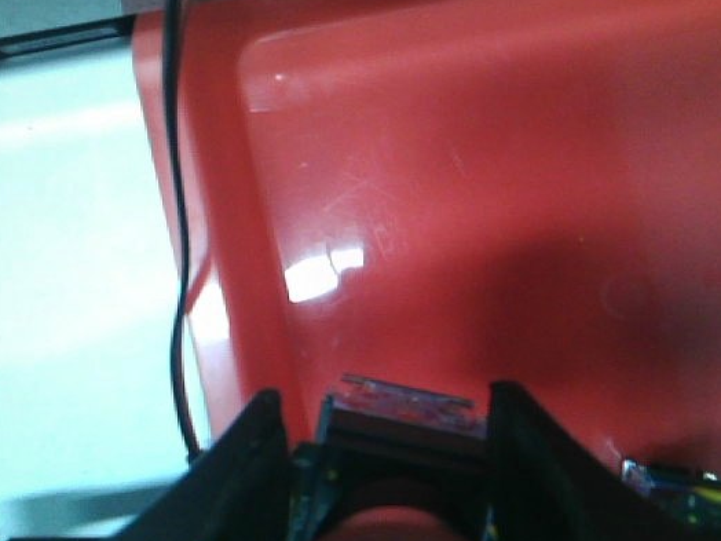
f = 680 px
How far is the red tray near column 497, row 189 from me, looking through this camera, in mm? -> The depth is 221 millimeters.
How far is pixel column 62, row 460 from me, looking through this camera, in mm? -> The depth is 235 millimeters.
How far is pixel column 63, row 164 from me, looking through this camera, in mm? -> The depth is 228 millimeters.
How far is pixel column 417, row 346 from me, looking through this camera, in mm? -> The depth is 225 millimeters.
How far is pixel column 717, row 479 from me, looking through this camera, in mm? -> The depth is 210 millimeters.
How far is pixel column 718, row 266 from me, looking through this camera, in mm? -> The depth is 219 millimeters.
